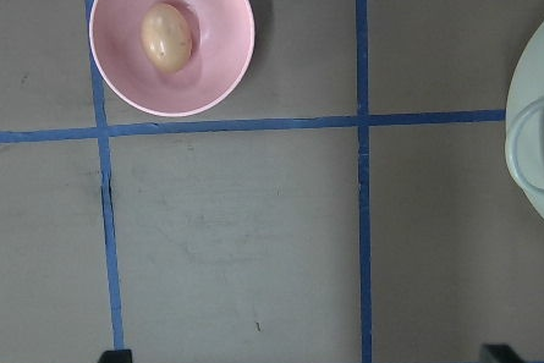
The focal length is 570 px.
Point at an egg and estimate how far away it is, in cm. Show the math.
Position in the image: (166, 34)
Edges: (144, 15), (189, 60)
Span in the image = √((189 - 144)² + (60 - 15)²) = 64 px
True span ≈ 5.3 cm
Distance = focal length · true span / span in the image = 570 · 5.3 / 64 = 47.2 cm
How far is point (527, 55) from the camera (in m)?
0.457
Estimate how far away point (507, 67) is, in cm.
49.2
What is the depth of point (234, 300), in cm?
53.8
